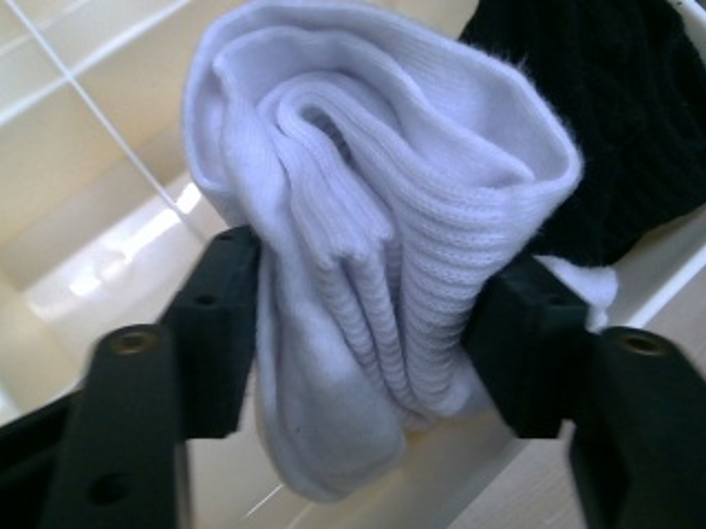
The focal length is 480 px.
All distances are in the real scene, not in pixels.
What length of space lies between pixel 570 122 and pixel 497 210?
0.03 metres

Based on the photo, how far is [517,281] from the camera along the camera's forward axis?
8.3cm

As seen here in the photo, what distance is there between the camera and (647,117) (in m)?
0.10

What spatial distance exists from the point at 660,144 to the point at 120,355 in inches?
4.22

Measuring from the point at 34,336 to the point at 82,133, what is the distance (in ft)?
0.20

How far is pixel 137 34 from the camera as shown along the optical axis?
12.3 centimetres

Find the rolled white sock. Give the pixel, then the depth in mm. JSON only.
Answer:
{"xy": [389, 245], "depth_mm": 91}

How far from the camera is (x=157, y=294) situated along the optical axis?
0.511 ft

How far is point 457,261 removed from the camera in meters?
0.09

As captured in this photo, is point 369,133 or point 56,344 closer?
point 369,133

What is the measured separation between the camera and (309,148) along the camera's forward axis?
9.7cm

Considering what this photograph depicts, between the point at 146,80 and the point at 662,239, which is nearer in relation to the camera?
the point at 662,239

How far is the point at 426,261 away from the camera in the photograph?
89 mm

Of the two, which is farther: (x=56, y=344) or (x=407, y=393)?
(x=56, y=344)

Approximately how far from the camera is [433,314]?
0.309 ft

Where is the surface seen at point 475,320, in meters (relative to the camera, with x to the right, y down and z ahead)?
(0.023, 0.011, 0.093)

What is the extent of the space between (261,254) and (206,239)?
7.3 centimetres

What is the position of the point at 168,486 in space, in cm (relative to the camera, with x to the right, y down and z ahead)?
(-1.9, 2.2, 4.7)
